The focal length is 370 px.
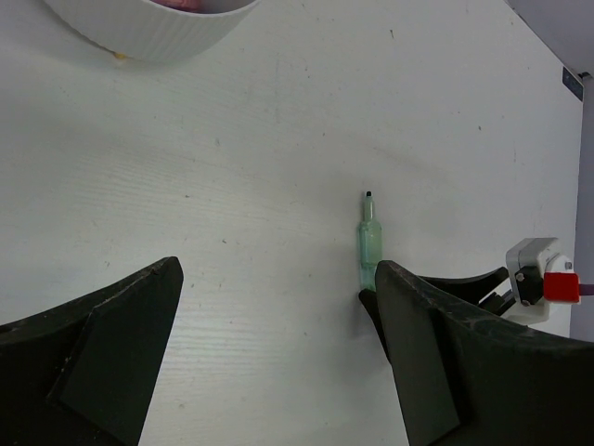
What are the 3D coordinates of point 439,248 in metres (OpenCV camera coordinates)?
(0.192, 0.028, 0.468)

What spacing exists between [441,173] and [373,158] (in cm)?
12.6

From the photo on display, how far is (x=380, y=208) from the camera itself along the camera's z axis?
0.40 meters

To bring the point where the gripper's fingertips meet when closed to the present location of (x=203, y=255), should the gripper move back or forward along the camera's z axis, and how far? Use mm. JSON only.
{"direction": "forward", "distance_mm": 141}

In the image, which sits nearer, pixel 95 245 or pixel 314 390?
pixel 95 245

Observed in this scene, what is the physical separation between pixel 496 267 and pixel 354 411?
1.068 feet

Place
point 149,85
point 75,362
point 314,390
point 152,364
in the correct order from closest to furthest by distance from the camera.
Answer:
point 75,362
point 152,364
point 149,85
point 314,390

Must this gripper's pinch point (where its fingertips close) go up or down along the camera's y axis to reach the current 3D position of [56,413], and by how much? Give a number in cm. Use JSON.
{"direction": "down", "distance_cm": 2.1}

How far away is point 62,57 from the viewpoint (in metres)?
0.23

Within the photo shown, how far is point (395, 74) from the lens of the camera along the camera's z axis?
1.369 ft

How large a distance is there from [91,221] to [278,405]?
0.739ft

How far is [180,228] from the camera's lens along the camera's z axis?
28.0 centimetres

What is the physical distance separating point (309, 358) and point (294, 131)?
21.6cm

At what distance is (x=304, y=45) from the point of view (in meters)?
0.34

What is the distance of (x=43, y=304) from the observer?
0.757ft

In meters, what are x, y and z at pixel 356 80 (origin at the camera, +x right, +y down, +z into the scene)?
(0.071, -0.154, 0.383)

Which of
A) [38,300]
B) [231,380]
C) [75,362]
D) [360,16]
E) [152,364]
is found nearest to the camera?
[75,362]

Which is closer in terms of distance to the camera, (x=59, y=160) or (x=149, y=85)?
(x=59, y=160)

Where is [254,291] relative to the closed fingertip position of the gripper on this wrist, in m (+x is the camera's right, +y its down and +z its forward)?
(-0.025, 0.039, 0.167)

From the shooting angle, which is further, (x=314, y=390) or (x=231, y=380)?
(x=314, y=390)

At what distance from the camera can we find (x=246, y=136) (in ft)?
1.02

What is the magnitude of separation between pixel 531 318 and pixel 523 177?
1.423 feet

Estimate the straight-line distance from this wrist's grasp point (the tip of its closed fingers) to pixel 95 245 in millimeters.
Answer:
161

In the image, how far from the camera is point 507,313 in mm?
270

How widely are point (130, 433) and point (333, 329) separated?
0.919 ft

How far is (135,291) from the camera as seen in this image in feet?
0.36

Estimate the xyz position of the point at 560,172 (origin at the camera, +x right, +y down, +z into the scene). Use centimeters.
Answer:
(51.3, -10.3, 68.5)
